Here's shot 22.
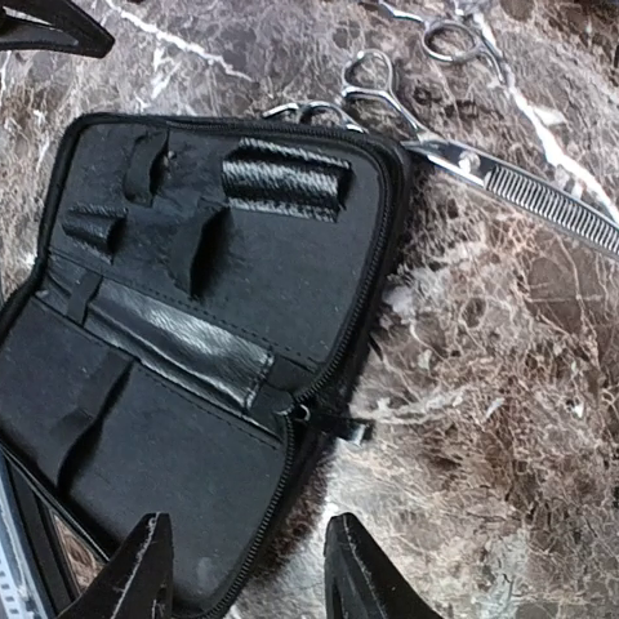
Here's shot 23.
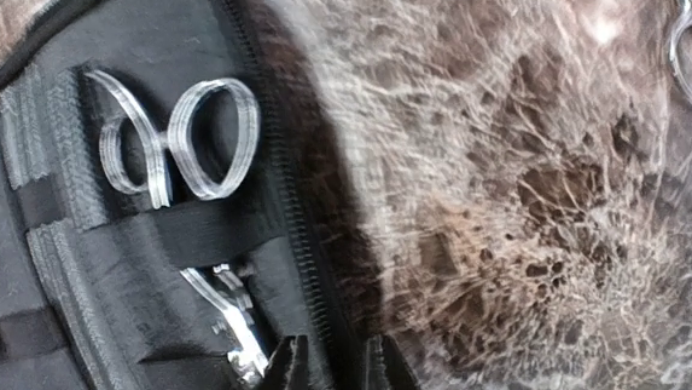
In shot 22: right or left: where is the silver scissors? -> Right.
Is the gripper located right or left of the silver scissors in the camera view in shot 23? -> Right.
